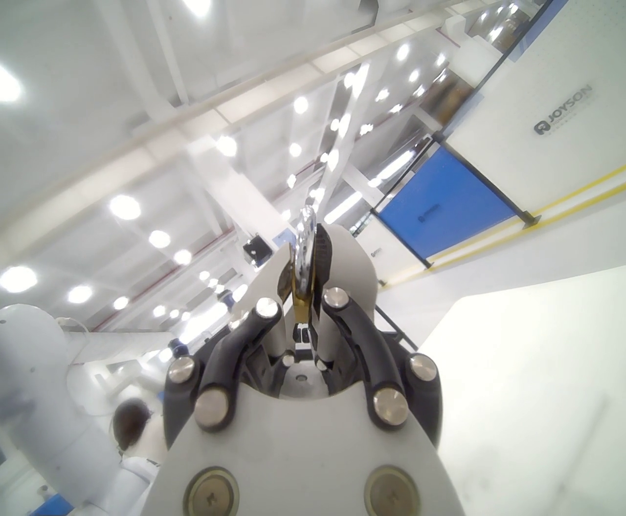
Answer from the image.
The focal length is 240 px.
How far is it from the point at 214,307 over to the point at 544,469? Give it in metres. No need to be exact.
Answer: 6.8 m
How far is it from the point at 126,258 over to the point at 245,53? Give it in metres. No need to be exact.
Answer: 3.9 m
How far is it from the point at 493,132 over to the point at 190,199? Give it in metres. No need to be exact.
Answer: 4.3 m
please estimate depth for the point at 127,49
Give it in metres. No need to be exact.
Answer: 2.3 m
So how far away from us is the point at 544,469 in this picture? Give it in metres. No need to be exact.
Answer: 0.2 m
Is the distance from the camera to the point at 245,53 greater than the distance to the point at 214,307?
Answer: Nope
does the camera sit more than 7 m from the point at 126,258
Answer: Nope
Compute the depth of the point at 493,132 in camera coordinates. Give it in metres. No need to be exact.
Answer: 1.8 m
